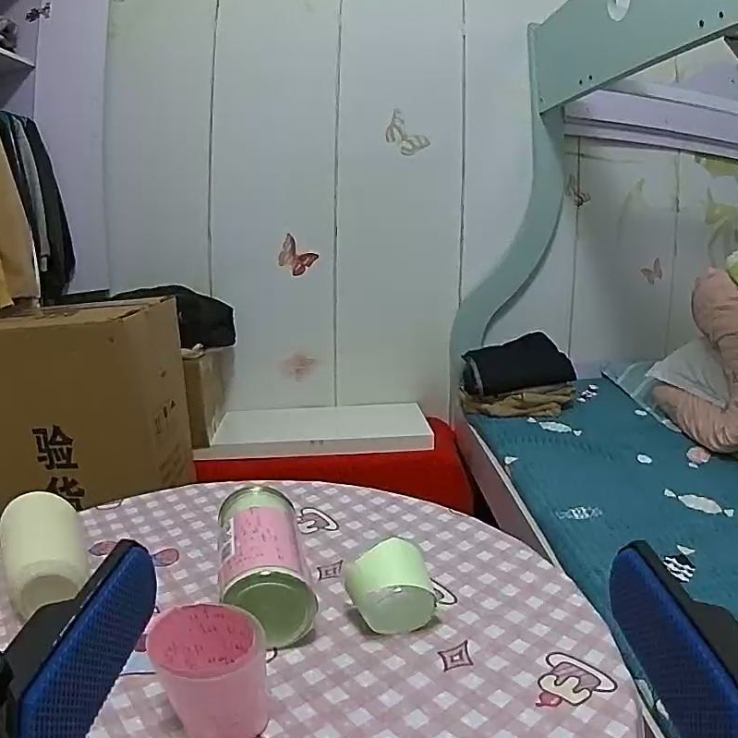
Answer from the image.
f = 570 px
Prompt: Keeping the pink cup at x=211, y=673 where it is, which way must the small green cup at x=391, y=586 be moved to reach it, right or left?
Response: left

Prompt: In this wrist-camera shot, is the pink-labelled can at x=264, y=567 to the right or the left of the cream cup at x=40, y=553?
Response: right

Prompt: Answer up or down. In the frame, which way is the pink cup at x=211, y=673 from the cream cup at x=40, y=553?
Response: down

